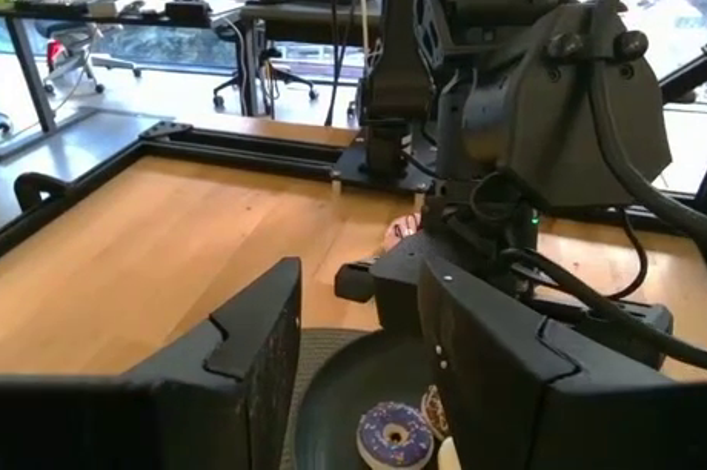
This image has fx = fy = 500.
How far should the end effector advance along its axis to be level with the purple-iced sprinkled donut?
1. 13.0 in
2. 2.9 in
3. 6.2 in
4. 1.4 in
3
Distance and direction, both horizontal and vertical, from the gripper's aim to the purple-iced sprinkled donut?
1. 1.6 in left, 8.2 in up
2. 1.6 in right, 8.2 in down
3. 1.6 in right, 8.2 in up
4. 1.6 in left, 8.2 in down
2
